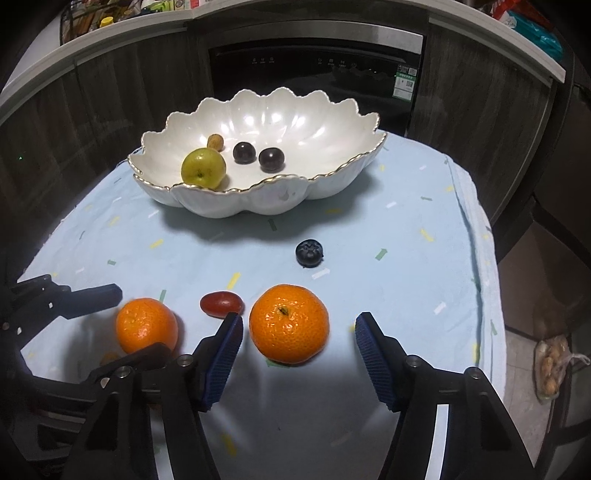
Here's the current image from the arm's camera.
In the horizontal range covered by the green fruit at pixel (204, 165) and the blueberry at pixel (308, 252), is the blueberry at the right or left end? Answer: right
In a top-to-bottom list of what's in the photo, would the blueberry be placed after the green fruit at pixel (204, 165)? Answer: yes
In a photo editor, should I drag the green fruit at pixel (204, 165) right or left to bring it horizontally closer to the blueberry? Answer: right
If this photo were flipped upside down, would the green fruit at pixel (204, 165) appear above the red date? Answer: no
